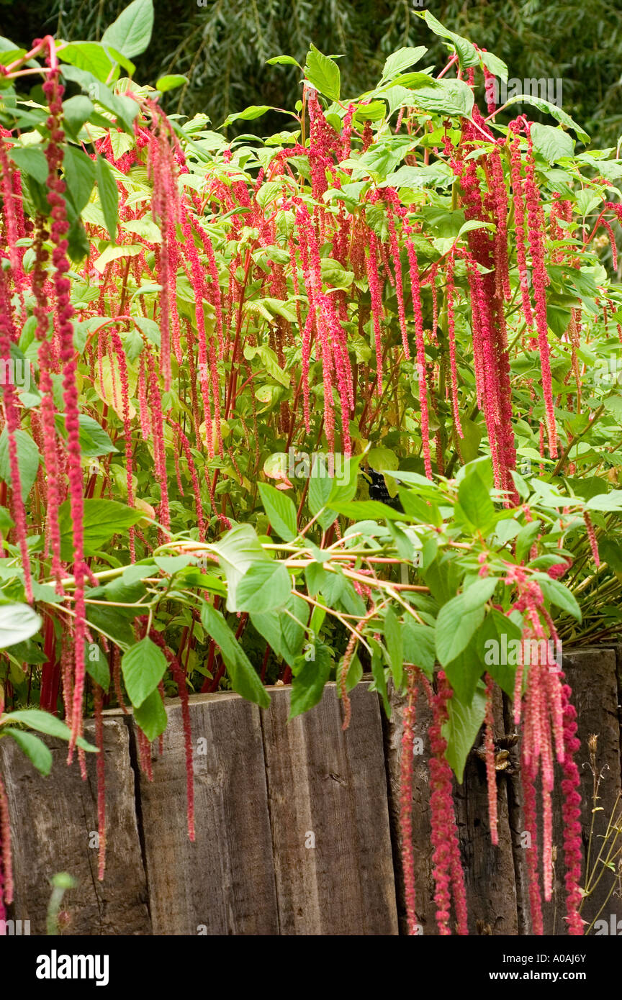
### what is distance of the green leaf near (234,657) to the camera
1.75 m

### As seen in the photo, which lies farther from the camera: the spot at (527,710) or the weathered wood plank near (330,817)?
The weathered wood plank near (330,817)

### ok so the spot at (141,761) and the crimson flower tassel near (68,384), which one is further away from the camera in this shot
The spot at (141,761)

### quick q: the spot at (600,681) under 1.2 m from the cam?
No

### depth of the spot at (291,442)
2.38 m

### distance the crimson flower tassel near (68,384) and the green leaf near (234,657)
0.38 m

